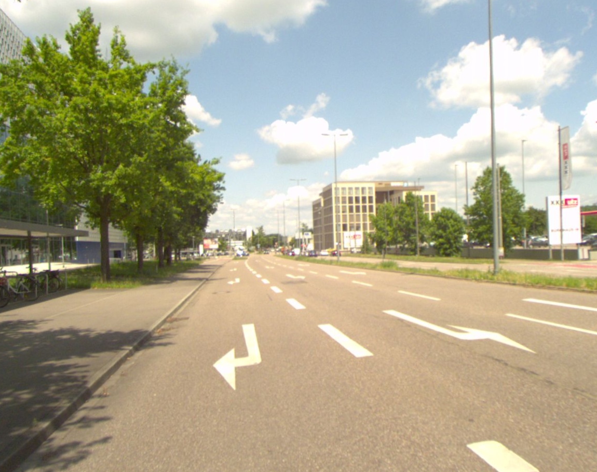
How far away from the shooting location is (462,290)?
15.3m

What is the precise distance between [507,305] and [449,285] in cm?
582

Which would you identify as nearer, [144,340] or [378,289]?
[144,340]

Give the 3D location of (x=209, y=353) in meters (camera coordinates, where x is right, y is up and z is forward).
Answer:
(-1.50, -2.03, 8.06)

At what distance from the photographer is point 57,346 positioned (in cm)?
882

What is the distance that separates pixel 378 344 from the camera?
793cm

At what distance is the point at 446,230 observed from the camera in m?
62.8

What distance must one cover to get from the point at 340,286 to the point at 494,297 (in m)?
7.44

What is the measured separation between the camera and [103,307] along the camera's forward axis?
15259mm

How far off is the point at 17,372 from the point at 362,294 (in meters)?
11.1

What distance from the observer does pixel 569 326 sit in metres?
8.29

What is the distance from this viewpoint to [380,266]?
29986 mm

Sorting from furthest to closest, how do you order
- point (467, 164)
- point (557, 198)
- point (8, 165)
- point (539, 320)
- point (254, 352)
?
point (467, 164)
point (557, 198)
point (8, 165)
point (539, 320)
point (254, 352)

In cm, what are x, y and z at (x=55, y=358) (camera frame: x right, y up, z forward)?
(-397, -202, 775)

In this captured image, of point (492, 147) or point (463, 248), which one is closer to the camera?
point (492, 147)

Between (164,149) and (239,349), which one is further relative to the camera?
(164,149)

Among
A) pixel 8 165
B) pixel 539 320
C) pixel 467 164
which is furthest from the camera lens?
pixel 467 164

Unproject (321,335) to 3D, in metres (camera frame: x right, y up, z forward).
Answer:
(0.47, -1.94, 9.10)

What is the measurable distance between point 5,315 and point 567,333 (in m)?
14.1

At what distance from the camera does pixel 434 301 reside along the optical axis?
12656 mm

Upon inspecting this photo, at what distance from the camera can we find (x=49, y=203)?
28092 mm

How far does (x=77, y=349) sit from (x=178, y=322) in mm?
3870

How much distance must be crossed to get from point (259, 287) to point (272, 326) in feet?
38.6
